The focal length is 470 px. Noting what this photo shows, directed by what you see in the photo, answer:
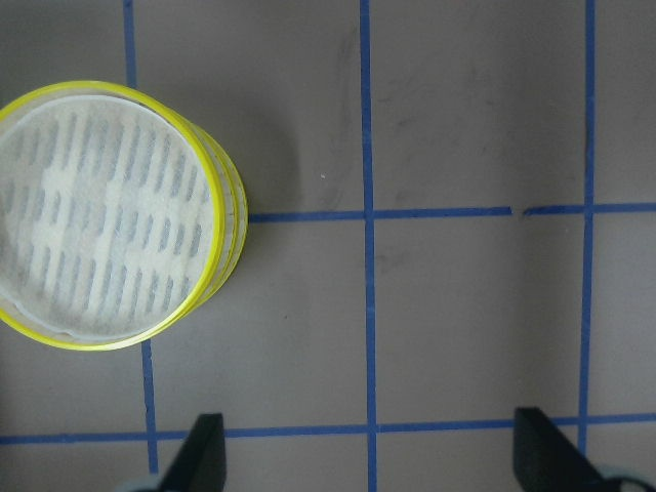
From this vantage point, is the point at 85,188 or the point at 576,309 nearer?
the point at 85,188

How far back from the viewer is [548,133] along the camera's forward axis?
499 millimetres

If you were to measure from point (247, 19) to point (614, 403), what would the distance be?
22.64 inches

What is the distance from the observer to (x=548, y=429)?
0.129 meters

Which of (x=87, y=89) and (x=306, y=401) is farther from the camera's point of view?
(x=306, y=401)

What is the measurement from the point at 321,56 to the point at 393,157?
12.7 cm

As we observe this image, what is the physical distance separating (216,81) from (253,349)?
0.285m

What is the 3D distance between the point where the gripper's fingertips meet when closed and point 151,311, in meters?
0.312

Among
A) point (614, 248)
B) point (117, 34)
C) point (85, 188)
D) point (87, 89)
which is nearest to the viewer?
point (87, 89)

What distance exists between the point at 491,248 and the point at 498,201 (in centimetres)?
5.1

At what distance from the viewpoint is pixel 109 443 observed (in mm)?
522

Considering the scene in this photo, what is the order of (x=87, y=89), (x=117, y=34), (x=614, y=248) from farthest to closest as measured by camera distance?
1. (x=614, y=248)
2. (x=117, y=34)
3. (x=87, y=89)

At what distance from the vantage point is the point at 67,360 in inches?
20.17

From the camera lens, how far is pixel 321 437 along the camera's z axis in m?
0.526

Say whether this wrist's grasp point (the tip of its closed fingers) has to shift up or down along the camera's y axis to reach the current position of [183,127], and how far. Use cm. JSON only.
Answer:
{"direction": "up", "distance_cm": 15.0}

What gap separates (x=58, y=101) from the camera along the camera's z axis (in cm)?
38.4

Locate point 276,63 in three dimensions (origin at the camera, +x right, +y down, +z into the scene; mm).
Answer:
(-60, -185, 487)

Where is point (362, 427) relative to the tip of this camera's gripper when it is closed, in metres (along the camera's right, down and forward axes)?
(0.020, 0.146, 0.367)

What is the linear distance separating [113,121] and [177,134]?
0.182 ft

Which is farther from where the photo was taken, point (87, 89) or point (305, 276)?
point (305, 276)

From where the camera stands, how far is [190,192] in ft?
1.350

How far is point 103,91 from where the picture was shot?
379 millimetres

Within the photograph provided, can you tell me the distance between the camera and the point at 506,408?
0.528m

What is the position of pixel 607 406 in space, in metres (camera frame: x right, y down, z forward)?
(0.307, 0.184, 0.530)

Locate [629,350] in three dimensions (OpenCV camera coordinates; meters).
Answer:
(0.328, 0.119, 0.524)

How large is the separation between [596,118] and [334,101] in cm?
27.6

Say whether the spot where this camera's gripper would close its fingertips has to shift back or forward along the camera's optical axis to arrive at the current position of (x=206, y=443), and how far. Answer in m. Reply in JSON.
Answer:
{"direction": "back", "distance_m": 0.034}
